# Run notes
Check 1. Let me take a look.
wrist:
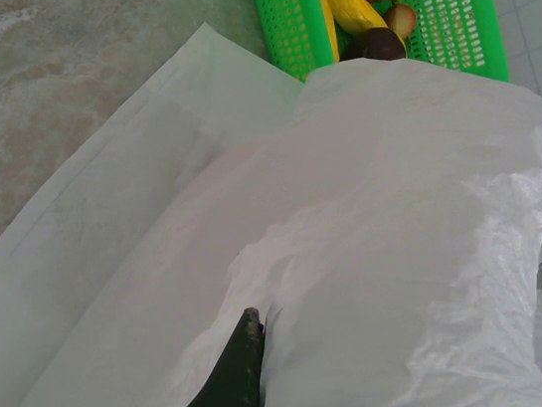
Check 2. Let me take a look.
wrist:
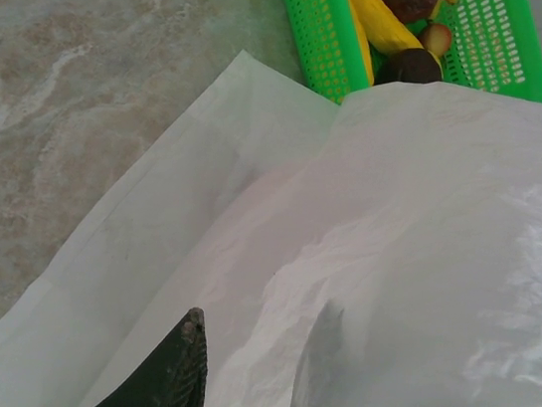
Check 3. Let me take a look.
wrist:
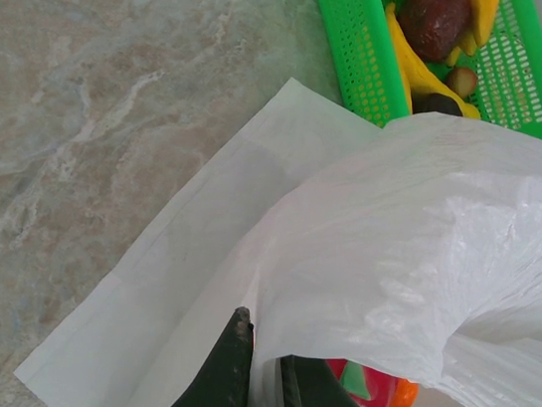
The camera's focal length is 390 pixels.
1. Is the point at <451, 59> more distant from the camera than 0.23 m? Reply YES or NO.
YES
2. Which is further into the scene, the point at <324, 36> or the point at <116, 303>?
When the point at <324, 36> and the point at <116, 303> are compared by camera distance, the farther is the point at <324, 36>.
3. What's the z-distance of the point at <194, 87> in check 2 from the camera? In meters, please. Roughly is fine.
The camera is separated from the point at <194, 87> in check 2 by 0.31 m.
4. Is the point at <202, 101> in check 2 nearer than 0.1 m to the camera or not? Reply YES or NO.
NO
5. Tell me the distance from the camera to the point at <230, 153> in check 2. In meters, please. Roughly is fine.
The picture puts the point at <230, 153> in check 2 at a depth of 0.32 m.
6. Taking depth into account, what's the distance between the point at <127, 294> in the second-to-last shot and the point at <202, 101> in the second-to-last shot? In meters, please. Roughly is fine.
The segment joining the point at <127, 294> in the second-to-last shot and the point at <202, 101> in the second-to-last shot has a length of 0.16 m.
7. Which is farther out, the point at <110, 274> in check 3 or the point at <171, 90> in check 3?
Given the point at <110, 274> in check 3 and the point at <171, 90> in check 3, the farther one from the lens is the point at <171, 90> in check 3.
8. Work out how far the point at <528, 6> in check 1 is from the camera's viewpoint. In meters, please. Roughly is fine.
The distance from the camera to the point at <528, 6> in check 1 is 0.60 m.
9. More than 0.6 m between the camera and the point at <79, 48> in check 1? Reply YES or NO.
NO
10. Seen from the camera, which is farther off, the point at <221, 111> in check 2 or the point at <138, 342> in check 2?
Out of the point at <221, 111> in check 2 and the point at <138, 342> in check 2, the one further from the camera is the point at <221, 111> in check 2.
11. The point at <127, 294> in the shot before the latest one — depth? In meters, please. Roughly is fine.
In camera coordinates, the point at <127, 294> in the shot before the latest one has a depth of 0.26 m.
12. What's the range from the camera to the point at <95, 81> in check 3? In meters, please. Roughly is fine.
Relative to the camera, the point at <95, 81> in check 3 sits at a depth of 0.29 m.
